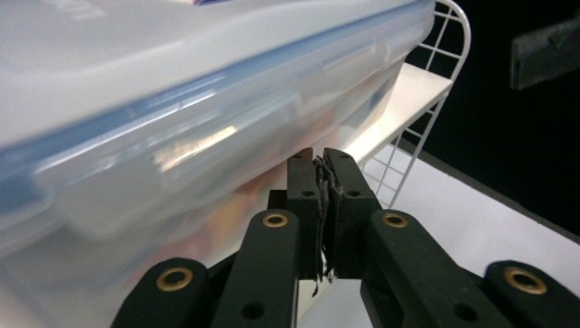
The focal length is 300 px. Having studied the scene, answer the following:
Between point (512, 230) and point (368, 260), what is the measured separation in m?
0.41

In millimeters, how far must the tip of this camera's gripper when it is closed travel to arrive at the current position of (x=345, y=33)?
64

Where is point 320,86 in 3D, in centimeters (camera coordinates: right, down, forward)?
(1.2, -3.1, 12.0)

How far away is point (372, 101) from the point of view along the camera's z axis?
0.17 meters

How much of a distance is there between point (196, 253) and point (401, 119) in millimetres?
149

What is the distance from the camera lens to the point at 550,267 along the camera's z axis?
0.34 m

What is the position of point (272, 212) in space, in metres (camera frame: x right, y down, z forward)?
(-0.004, 0.012, 0.075)

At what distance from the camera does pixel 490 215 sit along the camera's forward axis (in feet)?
1.30

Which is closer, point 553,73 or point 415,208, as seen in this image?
point 553,73

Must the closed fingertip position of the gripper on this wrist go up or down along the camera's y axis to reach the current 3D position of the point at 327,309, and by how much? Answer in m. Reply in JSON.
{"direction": "down", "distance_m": 0.134}

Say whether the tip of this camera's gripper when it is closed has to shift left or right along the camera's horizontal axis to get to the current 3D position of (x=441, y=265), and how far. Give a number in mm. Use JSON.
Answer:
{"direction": "right", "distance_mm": 20}

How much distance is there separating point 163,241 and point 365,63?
0.327 feet

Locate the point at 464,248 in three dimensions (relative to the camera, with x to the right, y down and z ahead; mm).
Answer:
(209, 101, 355)

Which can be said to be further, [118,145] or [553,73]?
[553,73]

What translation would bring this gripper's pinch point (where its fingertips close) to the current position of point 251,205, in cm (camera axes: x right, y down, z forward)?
(-2.6, 1.0, 1.2)

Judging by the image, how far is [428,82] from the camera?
231mm

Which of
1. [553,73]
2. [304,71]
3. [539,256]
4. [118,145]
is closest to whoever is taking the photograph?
[118,145]

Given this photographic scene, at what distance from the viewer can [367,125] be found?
0.589 ft

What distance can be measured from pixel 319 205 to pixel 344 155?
3.8cm

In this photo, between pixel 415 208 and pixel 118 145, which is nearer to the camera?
pixel 118 145

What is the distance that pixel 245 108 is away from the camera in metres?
0.10

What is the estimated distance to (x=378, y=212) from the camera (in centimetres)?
7.6

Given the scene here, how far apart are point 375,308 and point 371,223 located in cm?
2.0

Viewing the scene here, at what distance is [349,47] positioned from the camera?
12.5cm

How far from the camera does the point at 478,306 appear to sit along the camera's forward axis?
48 millimetres

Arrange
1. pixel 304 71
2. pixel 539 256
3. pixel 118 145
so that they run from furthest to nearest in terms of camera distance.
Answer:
pixel 539 256 > pixel 304 71 > pixel 118 145

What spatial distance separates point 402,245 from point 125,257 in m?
0.07
